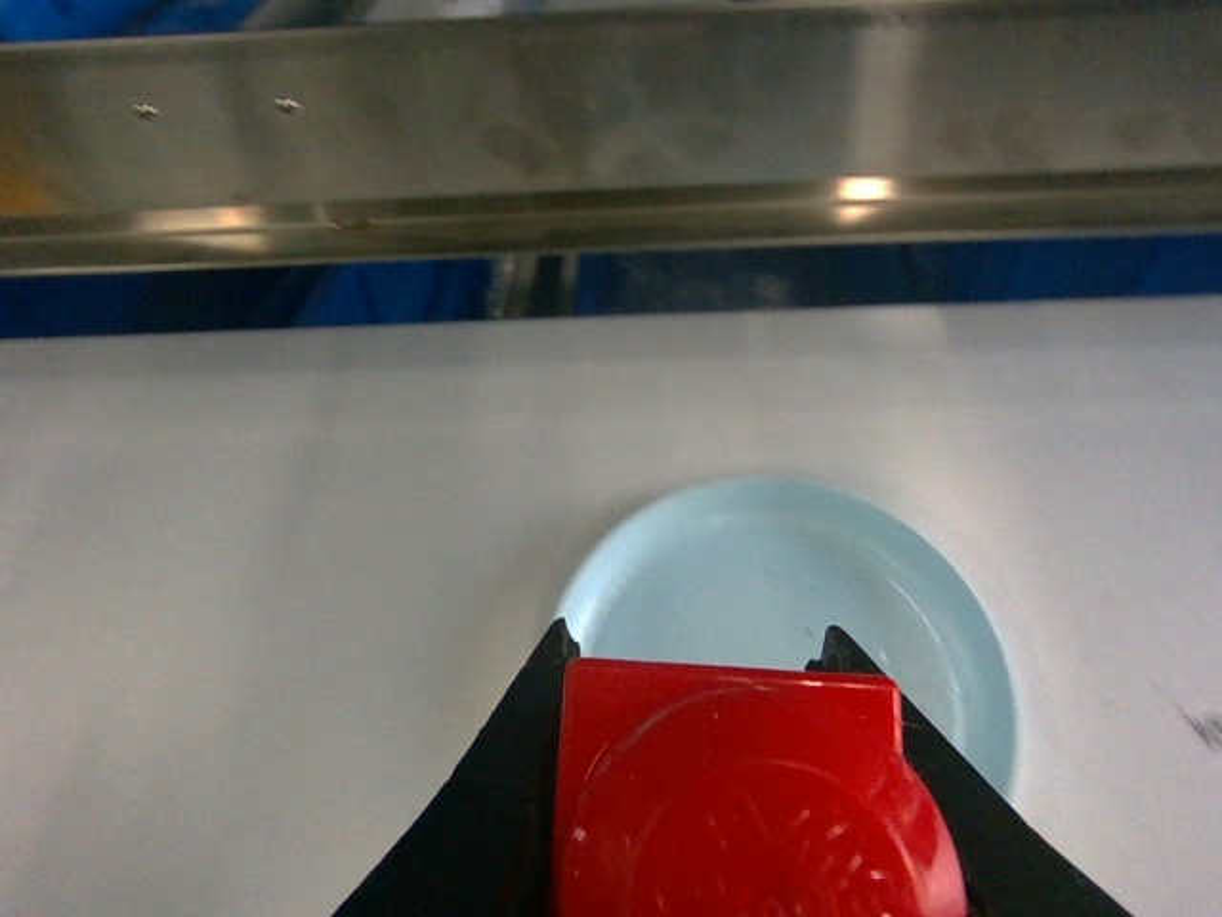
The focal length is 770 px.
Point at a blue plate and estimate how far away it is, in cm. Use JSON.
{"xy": [732, 572], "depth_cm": 34.0}
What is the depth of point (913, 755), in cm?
7.0
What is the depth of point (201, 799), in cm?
30.5
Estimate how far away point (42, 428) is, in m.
0.412
